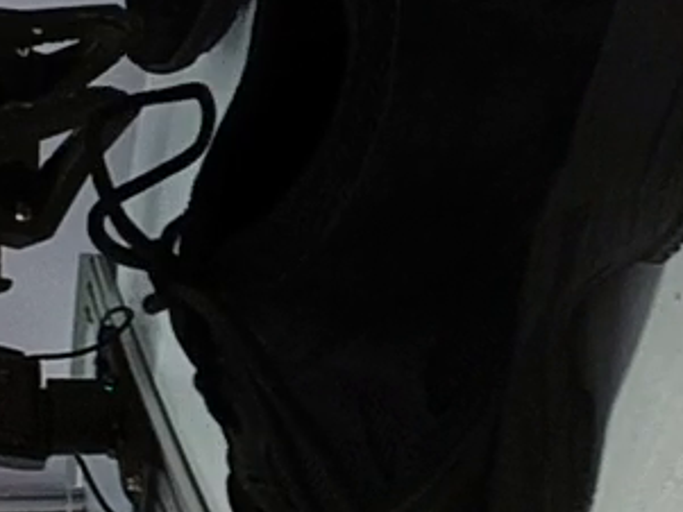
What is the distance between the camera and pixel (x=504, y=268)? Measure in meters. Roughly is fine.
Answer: 0.14 m
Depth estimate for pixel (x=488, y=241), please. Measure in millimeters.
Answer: 137 mm
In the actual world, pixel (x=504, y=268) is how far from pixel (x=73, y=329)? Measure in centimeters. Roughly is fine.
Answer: 73 cm
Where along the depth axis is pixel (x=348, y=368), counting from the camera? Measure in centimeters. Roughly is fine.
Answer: 15 cm
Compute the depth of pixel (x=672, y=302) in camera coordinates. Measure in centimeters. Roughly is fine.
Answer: 17 cm
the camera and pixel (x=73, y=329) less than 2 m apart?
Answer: yes
